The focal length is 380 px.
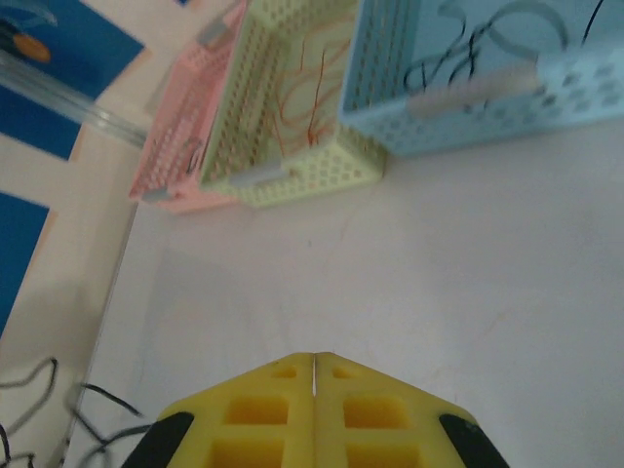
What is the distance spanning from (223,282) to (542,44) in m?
0.406

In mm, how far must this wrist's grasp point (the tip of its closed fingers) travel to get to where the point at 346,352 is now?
244

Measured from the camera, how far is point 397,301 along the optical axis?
310mm

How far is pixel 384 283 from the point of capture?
0.325 metres

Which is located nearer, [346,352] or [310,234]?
[346,352]

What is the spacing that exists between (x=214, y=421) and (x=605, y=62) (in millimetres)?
249

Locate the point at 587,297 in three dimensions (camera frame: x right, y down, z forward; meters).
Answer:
(0.164, 0.038, 0.225)

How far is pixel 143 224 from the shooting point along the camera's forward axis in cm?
74.1

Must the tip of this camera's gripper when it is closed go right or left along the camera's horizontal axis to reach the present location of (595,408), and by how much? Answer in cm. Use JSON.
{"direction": "right", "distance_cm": 15.3}

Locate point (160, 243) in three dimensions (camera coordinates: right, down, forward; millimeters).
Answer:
(-257, 16, 658)

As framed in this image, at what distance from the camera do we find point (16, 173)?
73.5 cm

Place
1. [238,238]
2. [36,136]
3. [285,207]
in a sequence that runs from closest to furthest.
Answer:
1. [285,207]
2. [238,238]
3. [36,136]

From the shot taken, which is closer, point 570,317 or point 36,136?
point 570,317

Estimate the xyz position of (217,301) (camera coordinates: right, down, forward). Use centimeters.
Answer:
(-11.6, 8.5, 48.2)

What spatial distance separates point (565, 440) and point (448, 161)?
209 millimetres

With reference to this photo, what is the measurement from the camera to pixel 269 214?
0.468m

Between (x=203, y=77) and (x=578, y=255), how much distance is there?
65.2 cm

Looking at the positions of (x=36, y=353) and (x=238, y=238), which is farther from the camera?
(x=36, y=353)

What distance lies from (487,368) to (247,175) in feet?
0.858

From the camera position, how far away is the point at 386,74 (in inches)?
13.87

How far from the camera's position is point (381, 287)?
0.325 m

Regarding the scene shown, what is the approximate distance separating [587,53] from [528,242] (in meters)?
0.117

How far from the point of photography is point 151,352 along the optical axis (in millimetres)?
551

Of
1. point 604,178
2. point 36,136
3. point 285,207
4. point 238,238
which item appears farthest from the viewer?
point 36,136

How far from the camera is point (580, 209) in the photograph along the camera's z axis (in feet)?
0.797

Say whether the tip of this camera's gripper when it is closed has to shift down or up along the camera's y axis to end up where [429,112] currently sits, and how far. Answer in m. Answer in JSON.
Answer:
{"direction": "up", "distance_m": 0.116}

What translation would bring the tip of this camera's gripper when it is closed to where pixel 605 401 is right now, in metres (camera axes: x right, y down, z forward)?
(0.158, 0.056, 0.110)
